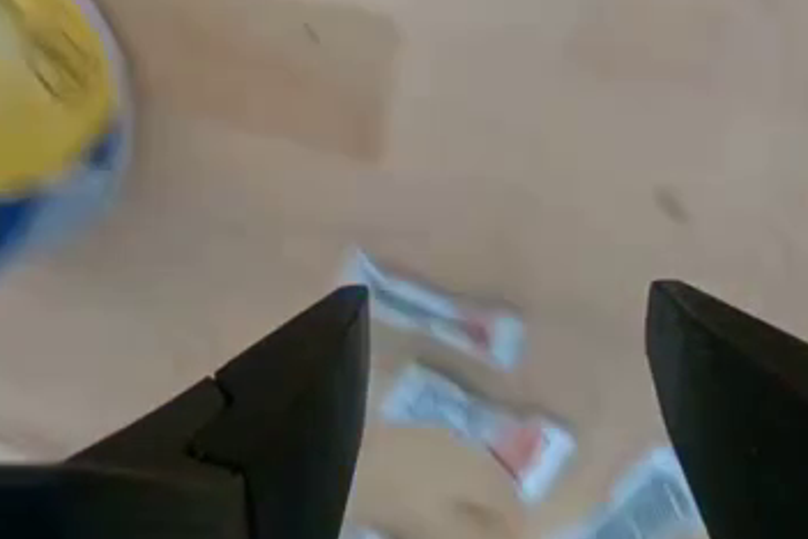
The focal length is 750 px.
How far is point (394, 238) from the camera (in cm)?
24.4
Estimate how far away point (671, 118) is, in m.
0.223
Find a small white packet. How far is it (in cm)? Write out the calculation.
Location: (526, 441)
Opposite edges: (399, 379), (557, 473)
Apparent size = √((557 − 399)² + (473 − 379)²) = 184 px
Actual size ≈ 6.3 cm
Depth = focal length × actual size / apparent size = 750 × 6.3 / 184 = 25.7 cm
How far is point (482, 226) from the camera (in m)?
0.239
